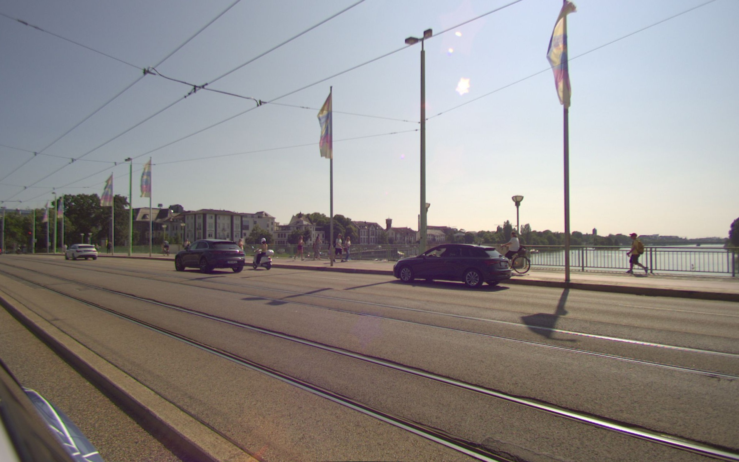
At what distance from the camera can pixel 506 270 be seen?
11.6 metres

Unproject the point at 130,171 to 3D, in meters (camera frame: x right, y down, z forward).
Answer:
(-26.25, -6.38, 43.18)

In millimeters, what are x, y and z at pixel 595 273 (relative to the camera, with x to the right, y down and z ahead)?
(9404, 1717, 15587)

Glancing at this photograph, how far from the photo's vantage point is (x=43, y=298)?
9604 mm

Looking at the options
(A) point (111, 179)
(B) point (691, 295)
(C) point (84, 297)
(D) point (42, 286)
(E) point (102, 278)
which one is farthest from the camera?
(A) point (111, 179)

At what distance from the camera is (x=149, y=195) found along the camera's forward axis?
3905 cm

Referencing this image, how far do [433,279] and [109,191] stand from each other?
1885 inches

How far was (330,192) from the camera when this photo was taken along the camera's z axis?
21457mm

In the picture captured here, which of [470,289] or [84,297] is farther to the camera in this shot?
[470,289]

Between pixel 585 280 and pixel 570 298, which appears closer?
pixel 570 298

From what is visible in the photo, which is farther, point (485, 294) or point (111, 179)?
point (111, 179)

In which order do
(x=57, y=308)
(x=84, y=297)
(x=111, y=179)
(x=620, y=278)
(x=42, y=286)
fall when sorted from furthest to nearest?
(x=111, y=179)
(x=620, y=278)
(x=42, y=286)
(x=84, y=297)
(x=57, y=308)

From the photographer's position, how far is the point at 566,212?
44.2ft

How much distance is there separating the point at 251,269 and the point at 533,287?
12.2 metres

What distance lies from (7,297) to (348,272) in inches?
508

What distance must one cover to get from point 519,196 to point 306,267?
38.9 ft

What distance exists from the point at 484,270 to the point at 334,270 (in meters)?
9.80

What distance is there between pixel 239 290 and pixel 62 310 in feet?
13.1

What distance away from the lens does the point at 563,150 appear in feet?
44.6

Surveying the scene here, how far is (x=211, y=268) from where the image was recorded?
57.0 ft

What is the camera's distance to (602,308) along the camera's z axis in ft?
27.8

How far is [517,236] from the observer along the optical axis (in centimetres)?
1591

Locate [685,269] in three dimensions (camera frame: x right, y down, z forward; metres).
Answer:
(12.49, 1.51, 14.90)
